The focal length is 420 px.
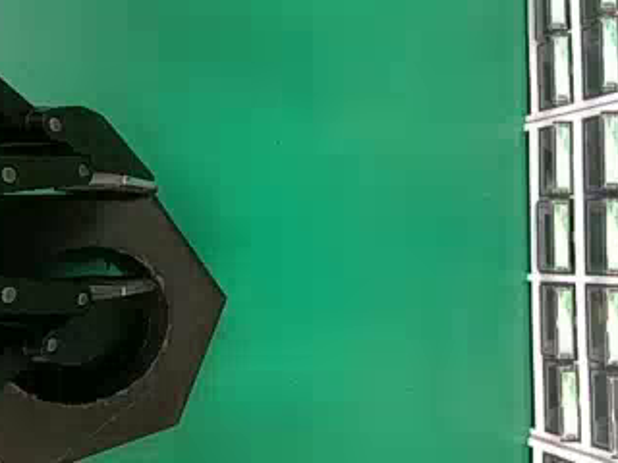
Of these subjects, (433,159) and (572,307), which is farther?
(572,307)

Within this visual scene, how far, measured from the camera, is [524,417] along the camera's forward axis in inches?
16.27

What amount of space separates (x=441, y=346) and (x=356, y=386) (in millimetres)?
98

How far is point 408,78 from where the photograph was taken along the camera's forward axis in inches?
13.08

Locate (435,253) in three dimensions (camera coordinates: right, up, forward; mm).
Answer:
(103, -18, 338)

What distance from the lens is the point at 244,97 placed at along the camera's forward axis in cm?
23.9

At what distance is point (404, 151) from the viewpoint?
322 mm

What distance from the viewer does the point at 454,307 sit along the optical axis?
34.9cm

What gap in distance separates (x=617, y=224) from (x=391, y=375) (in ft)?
0.843

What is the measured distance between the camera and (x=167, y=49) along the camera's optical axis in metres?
0.213

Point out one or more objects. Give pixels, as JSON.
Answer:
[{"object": "black hexagonal nut", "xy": [192, 332]}]

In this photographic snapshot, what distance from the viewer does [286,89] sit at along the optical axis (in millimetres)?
257

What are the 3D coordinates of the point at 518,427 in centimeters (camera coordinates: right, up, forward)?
(21.0, -19.6, 40.5)

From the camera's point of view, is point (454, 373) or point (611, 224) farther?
point (611, 224)

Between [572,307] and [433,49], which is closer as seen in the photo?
[433,49]

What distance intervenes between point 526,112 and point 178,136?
1.278 ft

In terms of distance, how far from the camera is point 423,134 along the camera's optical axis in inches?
13.34

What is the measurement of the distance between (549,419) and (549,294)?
0.126 metres
